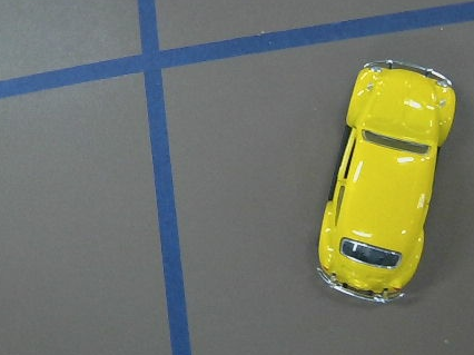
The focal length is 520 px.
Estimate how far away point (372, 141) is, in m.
0.23
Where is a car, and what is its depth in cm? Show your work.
Position in the image: (401, 105)
Endpoints: (337, 170), (431, 192)
Apparent span = sqrt((431 - 337)^2 + (192 - 170)^2) = 97 px
Physical span: about 4.3 cm
Distance = focal length * physical span / apparent span = 520 * 4.3 / 97 = 23.1 cm
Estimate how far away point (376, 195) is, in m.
0.23
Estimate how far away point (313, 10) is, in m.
0.27
